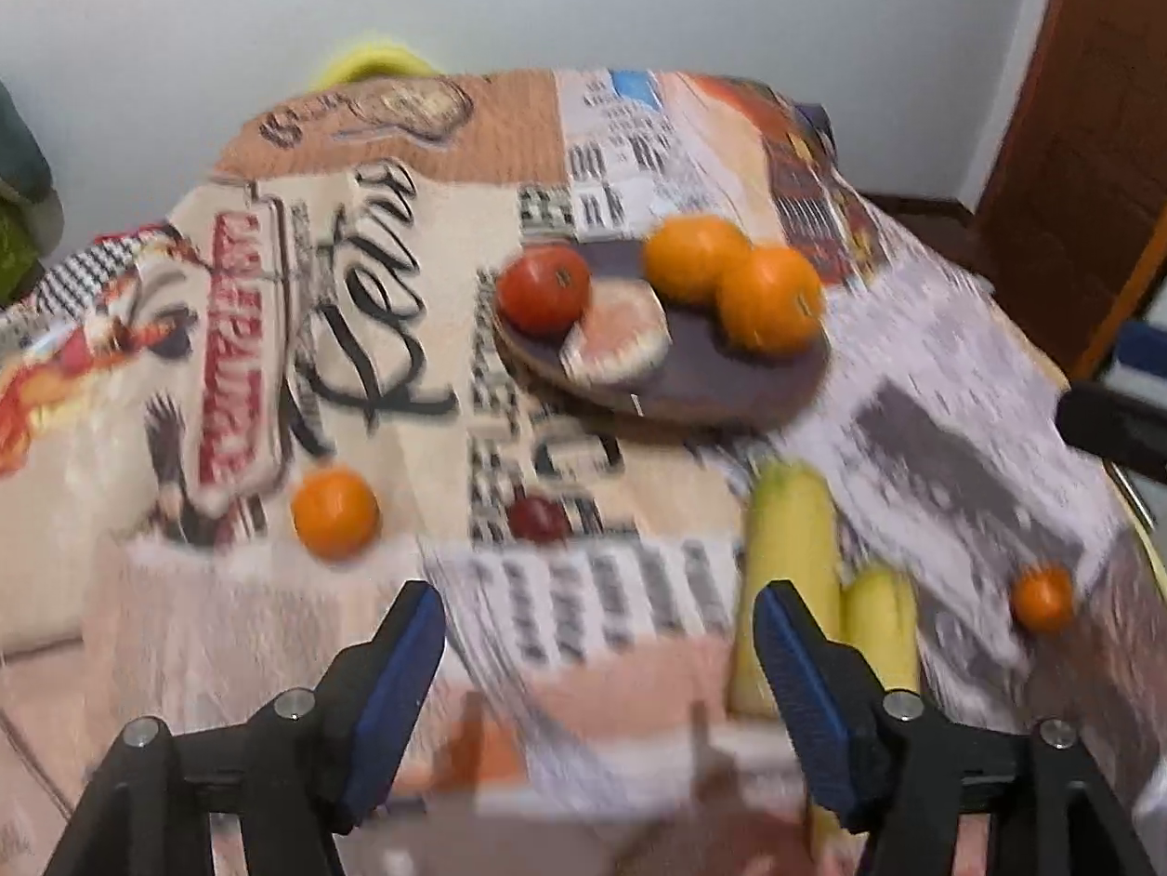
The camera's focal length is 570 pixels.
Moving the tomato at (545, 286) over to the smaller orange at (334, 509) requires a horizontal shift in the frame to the left.
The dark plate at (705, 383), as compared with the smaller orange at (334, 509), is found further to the right in the image.
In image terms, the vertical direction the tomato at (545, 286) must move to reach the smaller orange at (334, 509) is down.
